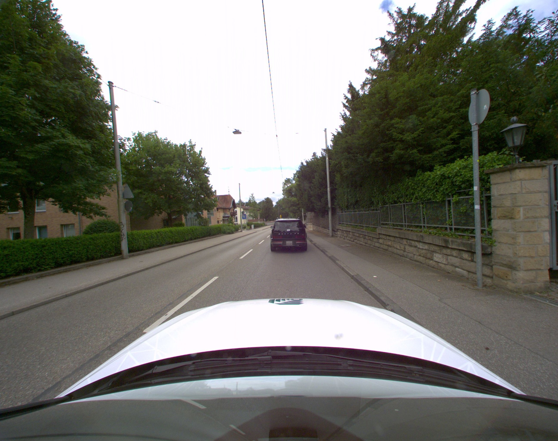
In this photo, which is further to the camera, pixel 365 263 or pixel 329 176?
pixel 329 176

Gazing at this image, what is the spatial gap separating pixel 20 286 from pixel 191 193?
1861 centimetres

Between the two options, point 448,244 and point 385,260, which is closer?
point 448,244

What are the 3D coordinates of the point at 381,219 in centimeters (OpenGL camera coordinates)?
(406, -1, -861)

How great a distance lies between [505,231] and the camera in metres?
3.55

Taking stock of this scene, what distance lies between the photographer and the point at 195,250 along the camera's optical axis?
13.6m

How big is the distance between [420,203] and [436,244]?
1247 millimetres

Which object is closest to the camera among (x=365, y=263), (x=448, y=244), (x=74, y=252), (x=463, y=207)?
(x=463, y=207)

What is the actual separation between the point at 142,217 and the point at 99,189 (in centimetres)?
1525

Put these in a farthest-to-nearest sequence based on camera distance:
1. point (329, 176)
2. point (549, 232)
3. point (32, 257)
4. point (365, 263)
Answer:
1. point (329, 176)
2. point (32, 257)
3. point (365, 263)
4. point (549, 232)

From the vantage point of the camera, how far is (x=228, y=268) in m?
7.07

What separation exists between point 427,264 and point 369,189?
434cm

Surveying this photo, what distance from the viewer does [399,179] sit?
22.5ft

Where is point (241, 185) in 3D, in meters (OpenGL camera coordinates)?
(-7.76, 6.31, -39.03)

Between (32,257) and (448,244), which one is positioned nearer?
(448,244)

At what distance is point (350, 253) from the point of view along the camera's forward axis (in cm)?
864

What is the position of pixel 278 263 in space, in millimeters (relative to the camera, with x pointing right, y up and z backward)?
(-162, -1616, -7733)

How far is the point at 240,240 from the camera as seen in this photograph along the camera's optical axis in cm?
2014

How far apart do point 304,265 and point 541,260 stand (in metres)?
5.26

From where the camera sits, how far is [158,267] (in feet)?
28.9

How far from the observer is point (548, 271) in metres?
3.67

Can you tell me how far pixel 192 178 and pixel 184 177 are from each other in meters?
1.73

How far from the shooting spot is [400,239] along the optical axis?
685cm
